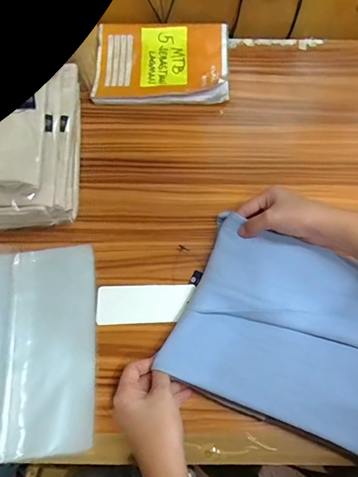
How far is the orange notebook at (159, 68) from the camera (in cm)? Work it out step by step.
Edges: (95, 67), (228, 68)
Real size ≈ 20.5 cm
Apparent size = √((228 − 95)² + (68 − 67)²) = 133 px
Focal length ≈ 380 px
Distance from the camera = focal length × real size / apparent size = 380 × 20.5 / 133 = 58.6 cm
